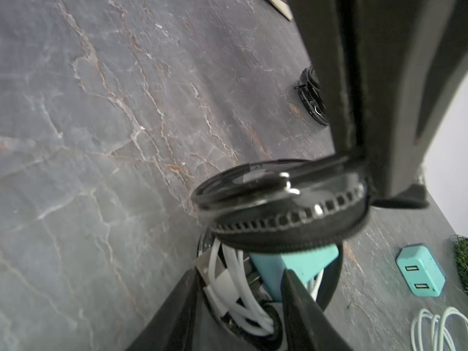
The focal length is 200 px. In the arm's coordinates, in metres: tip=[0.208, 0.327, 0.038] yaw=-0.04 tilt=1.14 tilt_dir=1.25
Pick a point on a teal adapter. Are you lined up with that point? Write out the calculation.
Teal adapter: pixel (424, 275)
Going straight down, the gripper lands at: (238, 282)
Gap right in the picture ~ 0.242 m
Gap up in the picture ~ 0.022 m
Picture right, in the arm's axes = (cos(yaw), sin(yaw)) = (cos(-0.04), sin(-0.04)) = (0.999, -0.040)
Picture up, in the arm's axes = (-sin(yaw), cos(yaw)) = (0.040, 0.999)
Move = gap right * picture right + gap up * picture up = 0.242 * (0.999, -0.040) + 0.022 * (0.040, 0.999) = (0.243, 0.012) m
Target = tip + move = (0.208, 0.327) + (0.243, 0.012) = (0.451, 0.339) m
Length of the move = sqrt(0.243**2 + 0.012**2) = 0.243 m
Lined up (within 0.02 m)? 0.243 >= 0.02, so no
